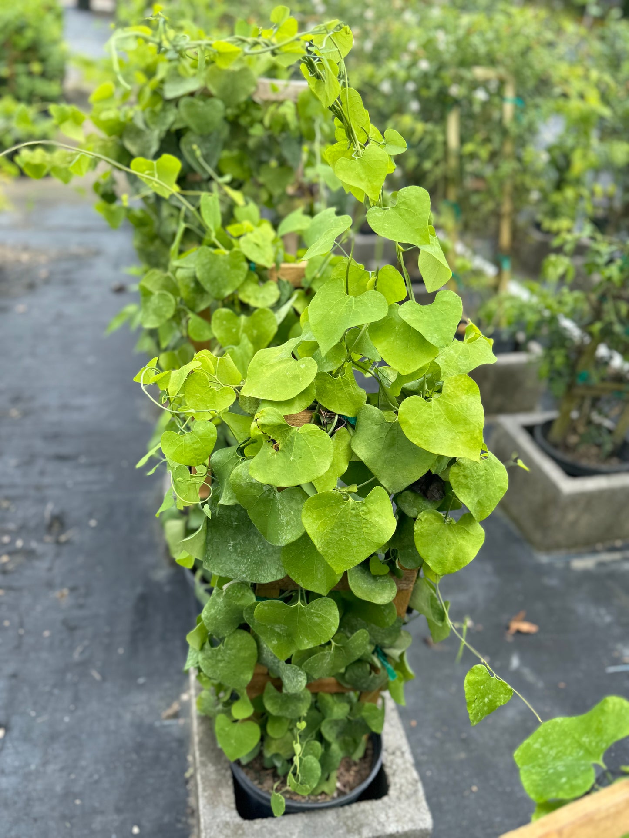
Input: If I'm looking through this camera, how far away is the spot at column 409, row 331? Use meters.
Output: 1.04
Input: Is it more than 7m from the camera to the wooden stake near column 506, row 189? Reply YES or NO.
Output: NO.
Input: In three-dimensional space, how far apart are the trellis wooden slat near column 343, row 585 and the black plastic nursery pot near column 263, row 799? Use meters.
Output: 0.42
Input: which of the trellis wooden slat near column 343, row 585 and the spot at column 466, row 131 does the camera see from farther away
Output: spot at column 466, row 131
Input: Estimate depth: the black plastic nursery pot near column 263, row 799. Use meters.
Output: 1.38
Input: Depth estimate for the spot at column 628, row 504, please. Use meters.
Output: 2.46
